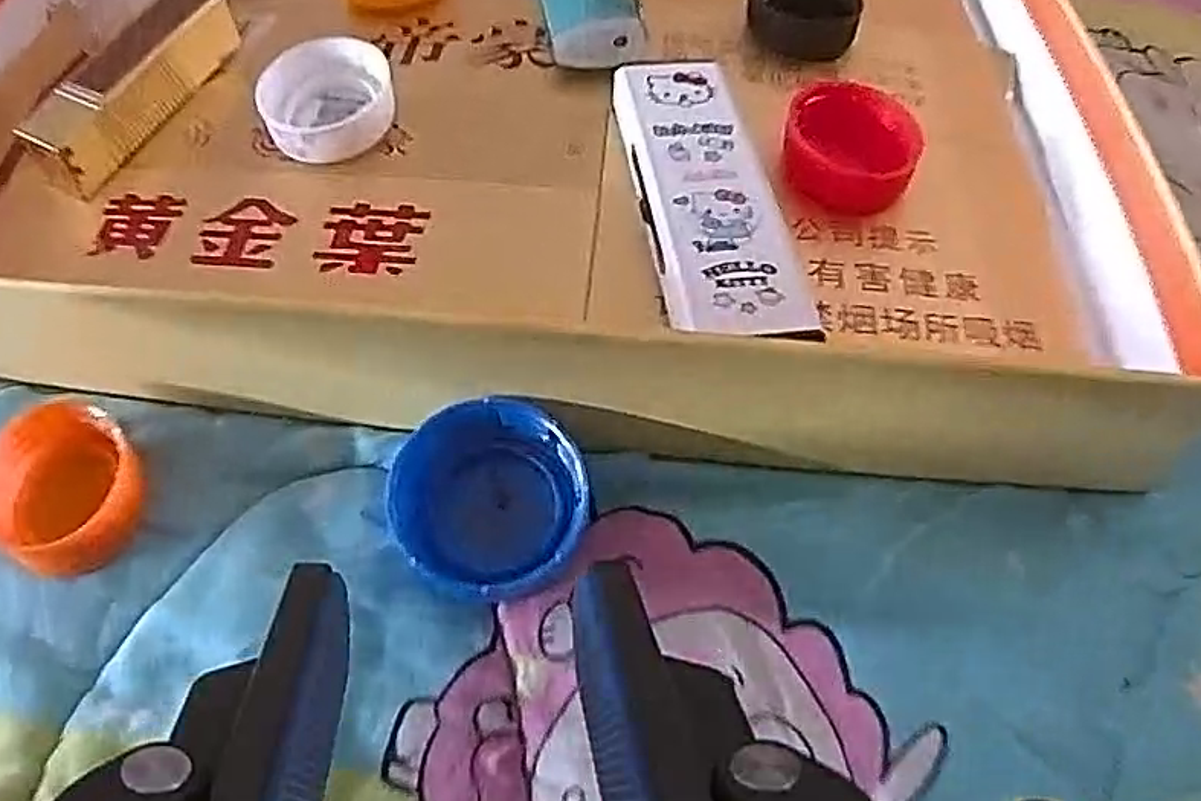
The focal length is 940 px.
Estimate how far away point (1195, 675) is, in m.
0.116
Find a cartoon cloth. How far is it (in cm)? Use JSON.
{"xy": [1014, 656], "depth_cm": 12.4}
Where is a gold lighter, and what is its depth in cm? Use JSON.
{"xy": [144, 99], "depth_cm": 20.9}
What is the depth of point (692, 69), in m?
0.195
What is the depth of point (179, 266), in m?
0.191
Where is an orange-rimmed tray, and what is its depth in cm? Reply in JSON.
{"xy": [479, 366], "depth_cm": 14.1}
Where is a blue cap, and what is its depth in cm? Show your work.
Pixel: (487, 499)
Opposite edges: (388, 525), (588, 476)
Span in pixels = √((588 − 388)² + (525 − 476)²) = 206 px
True span ≈ 3.1 cm
Distance = focal length × true span / span in pixels = 940 × 3.1 / 206 = 14.1 cm
